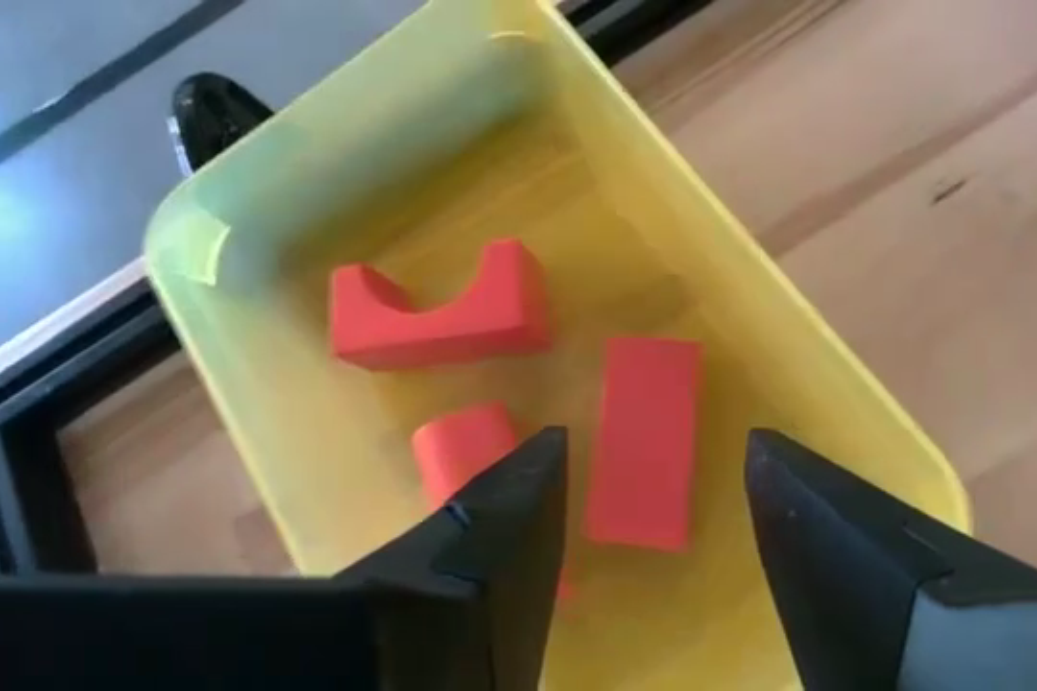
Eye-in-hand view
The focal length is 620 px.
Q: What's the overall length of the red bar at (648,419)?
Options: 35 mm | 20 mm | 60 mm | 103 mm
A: 60 mm
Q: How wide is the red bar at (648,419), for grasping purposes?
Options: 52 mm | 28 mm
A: 28 mm
